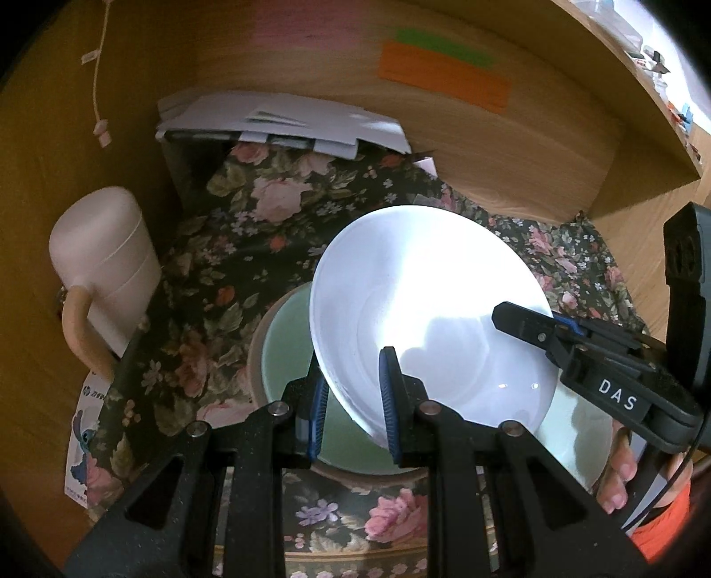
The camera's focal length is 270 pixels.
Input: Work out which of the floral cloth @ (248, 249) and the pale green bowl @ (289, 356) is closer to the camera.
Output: the pale green bowl
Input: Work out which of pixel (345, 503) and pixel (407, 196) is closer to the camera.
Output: pixel (345, 503)
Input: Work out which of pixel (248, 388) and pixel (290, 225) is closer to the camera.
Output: pixel (248, 388)
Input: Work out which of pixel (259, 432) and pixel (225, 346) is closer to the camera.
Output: pixel (259, 432)
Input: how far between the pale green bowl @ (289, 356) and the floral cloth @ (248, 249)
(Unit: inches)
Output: 6.8 inches
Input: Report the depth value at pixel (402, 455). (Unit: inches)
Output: 2.5 inches
